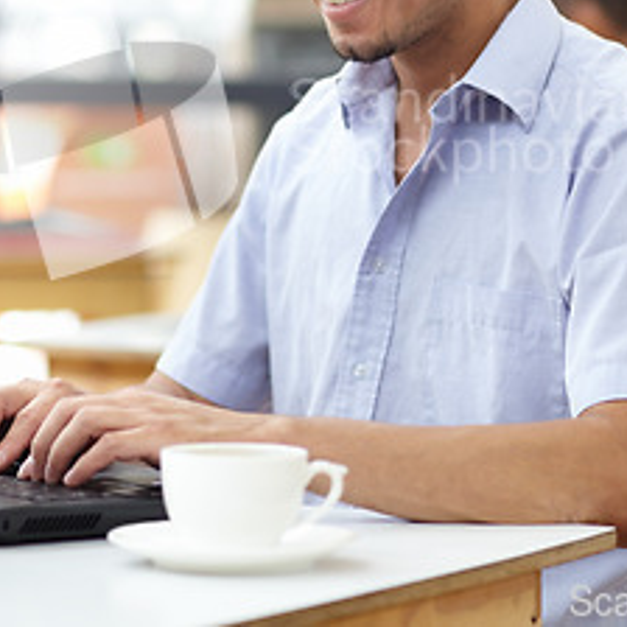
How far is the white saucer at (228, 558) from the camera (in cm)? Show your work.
Edge pixels: (109, 542), (347, 545)
Physical size: about 14.8 cm
Apparent size = sqrt((347 - 109)^2 + (545 - 542)^2) = 238 px
Focal length: about 3790 px
Depth = focal length * physical size / apparent size = 3790 * 14.8 / 238 = 235.7 cm
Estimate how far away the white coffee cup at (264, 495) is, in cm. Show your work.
Edge pixels: (161, 489), (343, 489)
Physical size: about 11.3 cm
Apparent size = 343 - 161 = 182 px
Depth = focal length * physical size / apparent size = 3790 * 11.3 / 182 = 235.3 cm
